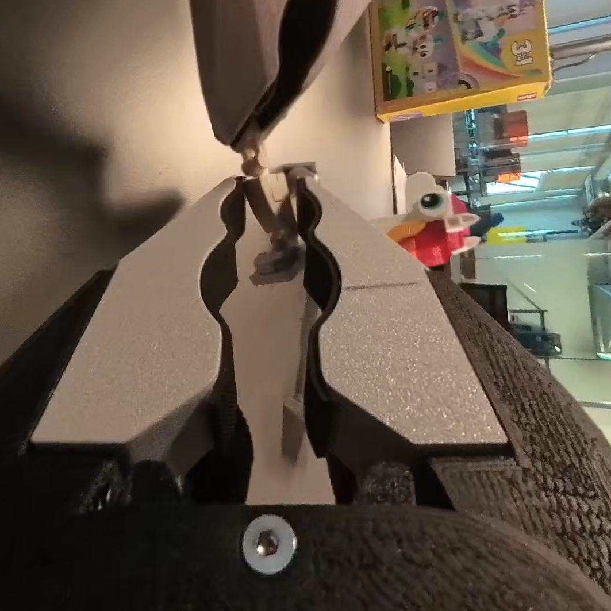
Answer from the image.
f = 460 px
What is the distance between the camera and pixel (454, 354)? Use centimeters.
8.2
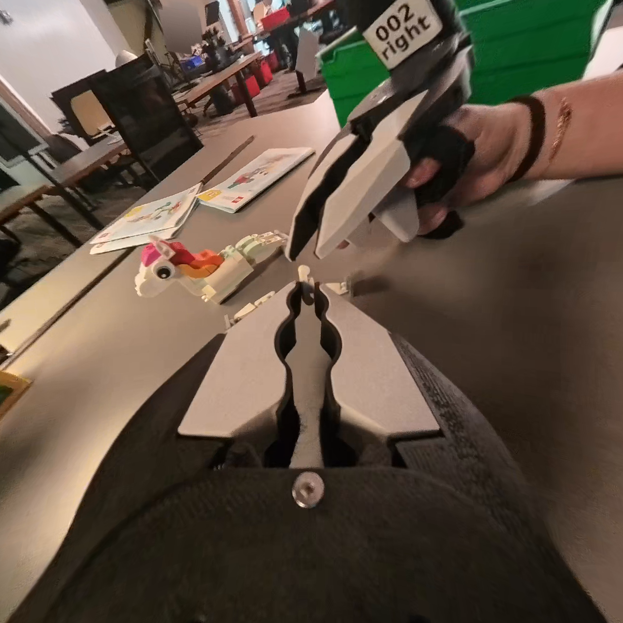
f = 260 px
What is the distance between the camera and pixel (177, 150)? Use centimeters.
183.8
